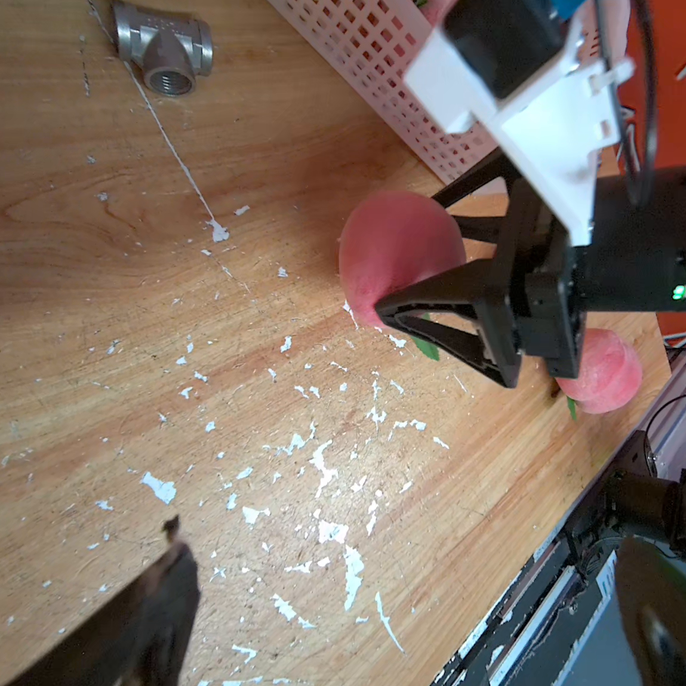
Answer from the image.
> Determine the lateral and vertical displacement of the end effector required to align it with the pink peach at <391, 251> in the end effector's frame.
Left: 0.001 m, up: 0.026 m.
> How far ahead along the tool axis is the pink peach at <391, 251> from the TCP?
Approx. 0.159 m.
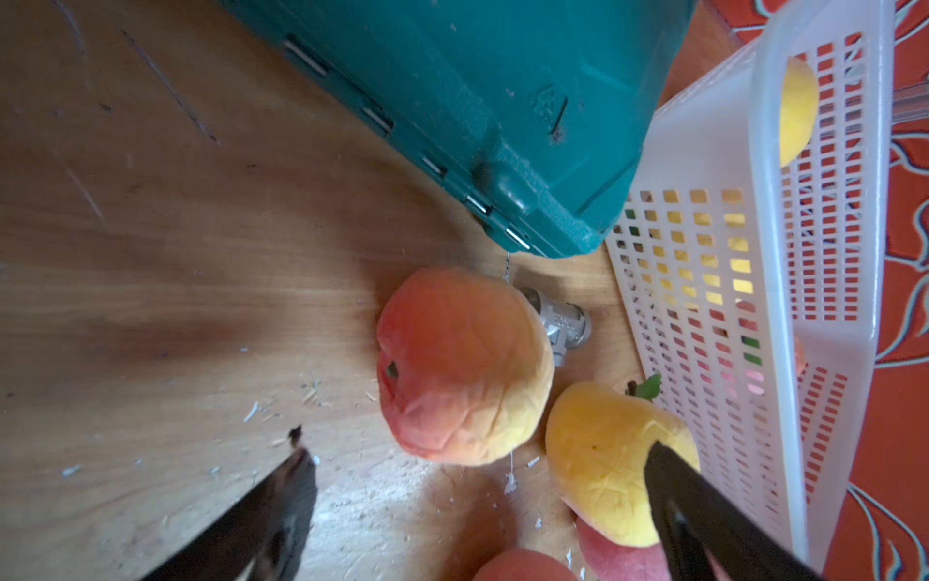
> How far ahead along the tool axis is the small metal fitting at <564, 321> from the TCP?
Approx. 0.095 m.
